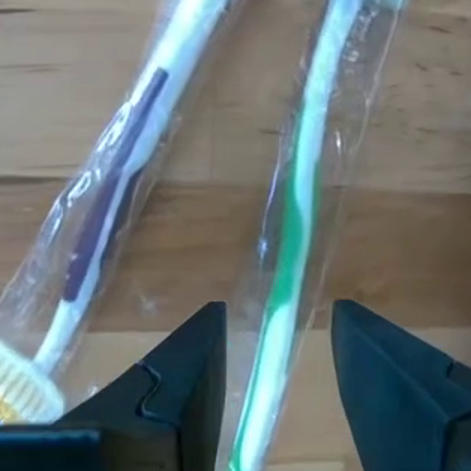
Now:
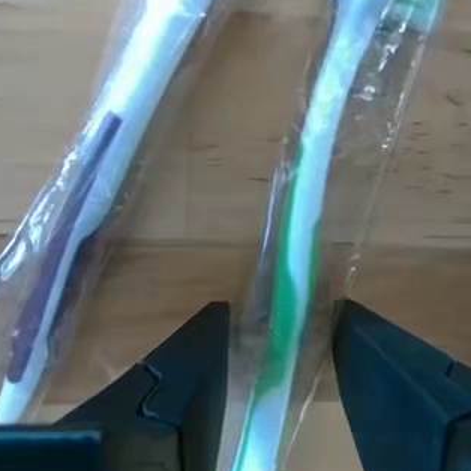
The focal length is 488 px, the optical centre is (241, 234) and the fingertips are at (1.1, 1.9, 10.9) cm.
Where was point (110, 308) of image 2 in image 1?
[148, 242]
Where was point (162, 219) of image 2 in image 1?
[192, 165]
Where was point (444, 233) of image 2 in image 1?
[419, 179]
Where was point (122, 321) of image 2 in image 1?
[158, 254]
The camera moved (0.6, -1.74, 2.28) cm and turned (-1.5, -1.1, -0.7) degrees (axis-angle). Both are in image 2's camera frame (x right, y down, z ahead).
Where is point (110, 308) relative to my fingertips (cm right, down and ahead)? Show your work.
Match in image 1: (148, 242)
Lens distortion: small
With the camera's turn undone = (148, 242) rotated by (1.5, 1.1, 0.7) degrees = (158, 228)
Disparity in y = 228 − 308 = -80 px
Pixels from centre = 228 − 234 = -6 px
Depth = (focal length × move down − pixels from centre × move ahead) / disparity = (488 × (-1.74) − (-6) × 2.28) / (-80) = (-849.12 − (-13.68)) / (-80) = -835.44 / (-80) = 10.4 cm
Right of the camera = (x − centre x) × depth / focal length = (110 − 241) × 10.4 / 488 = -2.8 cm
Down from the camera = (y − centre y) × depth / focal length = (308 − 234) × 10.4 / 488 = 1.6 cm
Offset = (right, down, depth) − fingertips = (-2.8, 1.6, 10.4) − (1.1, 1.9, 10.9) = (-3.9, -0.3, -0.5) cm
Is that point where the fingertips would close? maybe
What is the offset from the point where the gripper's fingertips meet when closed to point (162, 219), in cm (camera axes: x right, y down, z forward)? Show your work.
Match in image 1: (192, 165)
Lens distortion: small
With the camera's turn undone = (192, 165) rotated by (1.5, 1.1, 0.7) degrees = (202, 152)
Disparity in y = 152 − 219 = -67 px
Pixels from centre = 152 − 234 = -82 px
Depth = (focal length × move down − pixels from centre × move ahead) / disparity = (488 × (-1.74) − (-82) × 2.28) / (-67) = (-849.12 − (-186.96)) / (-67) = -662.16 / (-67) = 9.9 cm
Right of the camera = (x − centre x) × depth / focal length = (162 − 241) × 9.9 / 488 = -1.6 cm
Down from the camera = (y − centre y) × depth / focal length = (219 − 234) × 9.9 / 488 = -0.3 cm
Offset = (right, down, depth) − fingertips = (-1.6, -0.3, 9.9) − (1.1, 1.9, 10.9) = (-2.7, -2.2, -1.0) cm
Is that point where the fingertips would close? no
